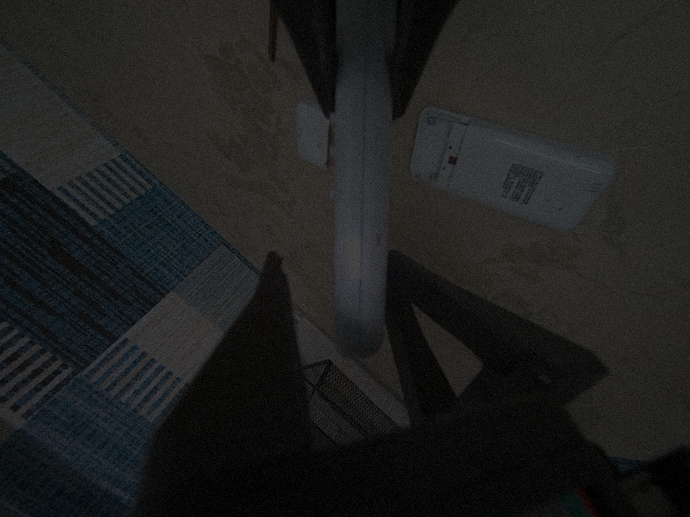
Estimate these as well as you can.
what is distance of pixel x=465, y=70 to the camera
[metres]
0.187 m.
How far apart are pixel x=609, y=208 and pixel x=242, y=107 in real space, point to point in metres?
0.331 m.
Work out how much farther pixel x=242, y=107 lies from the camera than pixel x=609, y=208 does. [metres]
0.117 m.
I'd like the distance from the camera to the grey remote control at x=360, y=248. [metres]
0.081 m.
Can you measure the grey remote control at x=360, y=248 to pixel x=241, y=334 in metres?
0.038 m.
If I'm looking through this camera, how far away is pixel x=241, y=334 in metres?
0.058 m.
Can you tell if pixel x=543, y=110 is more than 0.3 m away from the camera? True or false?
False.
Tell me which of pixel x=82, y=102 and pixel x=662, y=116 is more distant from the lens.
Pixel x=82, y=102.
